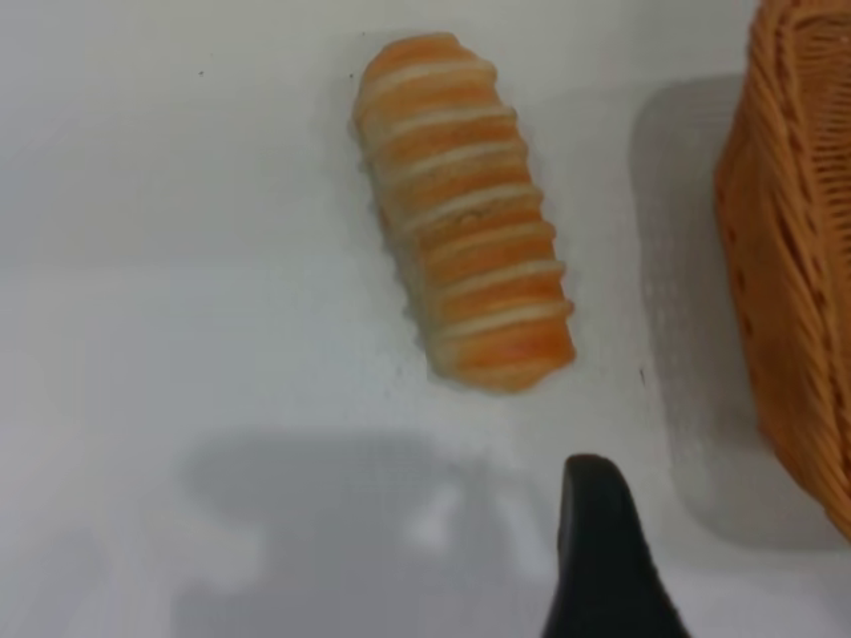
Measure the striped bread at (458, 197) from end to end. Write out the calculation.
Physical size: about 14.7 cm
Edge pixels: (405, 40), (523, 389)
Size in the image = sqrt((523 - 405)^2 + (389 - 40)^2) = 368 px
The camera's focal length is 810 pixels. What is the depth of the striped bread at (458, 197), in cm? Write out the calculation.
Distance from the camera = focal length * physical size / size in the image = 810 * 14.7 / 368 = 32.4 cm
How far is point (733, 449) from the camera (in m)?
0.34
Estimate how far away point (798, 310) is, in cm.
25.9
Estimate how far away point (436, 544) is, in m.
0.32
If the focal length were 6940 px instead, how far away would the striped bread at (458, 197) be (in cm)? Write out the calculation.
Distance from the camera = focal length * physical size / size in the image = 6940 * 14.7 / 368 = 277.2 cm
